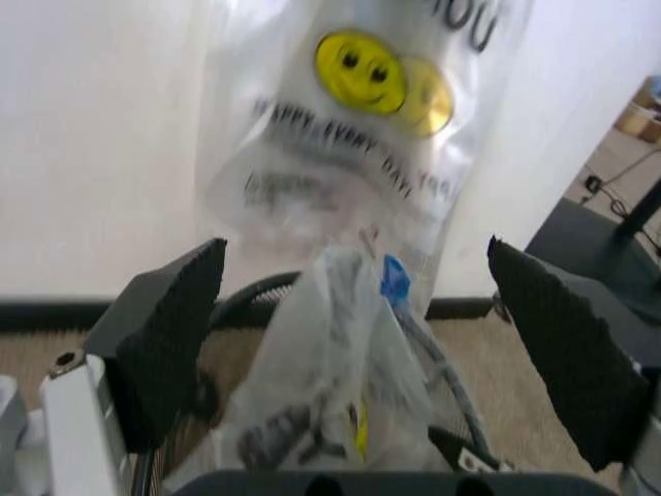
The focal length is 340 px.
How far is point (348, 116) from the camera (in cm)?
39.2
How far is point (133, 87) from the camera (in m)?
0.34
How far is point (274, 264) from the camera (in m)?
0.53
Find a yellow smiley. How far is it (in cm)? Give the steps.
Position in the image: (358, 69)
Endpoints: (315, 62), (405, 80)
Apparent span = √((405 − 315)² + (80 − 62)²) = 92 px
Actual span ≈ 10.1 cm
Distance = focal length × actual span ÷ apparent span = 340 × 10.1 ÷ 92 = 37.3 cm
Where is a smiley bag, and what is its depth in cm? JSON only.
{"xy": [347, 109], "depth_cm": 38.6}
